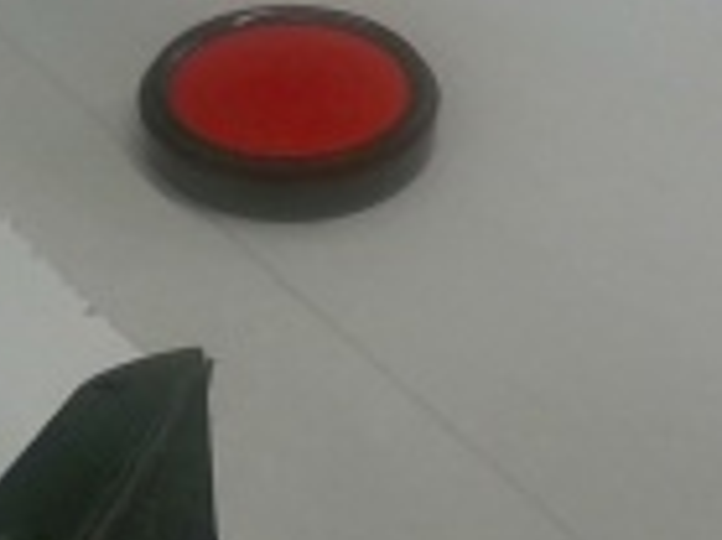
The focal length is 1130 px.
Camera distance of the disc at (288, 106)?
10.3 inches

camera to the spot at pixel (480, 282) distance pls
9.3 inches

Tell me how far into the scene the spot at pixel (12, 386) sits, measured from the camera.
8.4 inches

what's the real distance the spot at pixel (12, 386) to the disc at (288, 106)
3.5 inches

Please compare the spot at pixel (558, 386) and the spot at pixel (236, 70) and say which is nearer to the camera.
the spot at pixel (558, 386)

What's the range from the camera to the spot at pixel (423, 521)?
7.6 inches

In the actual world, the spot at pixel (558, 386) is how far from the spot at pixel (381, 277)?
1.8 inches

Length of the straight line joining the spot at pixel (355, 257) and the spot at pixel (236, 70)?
2.4 inches

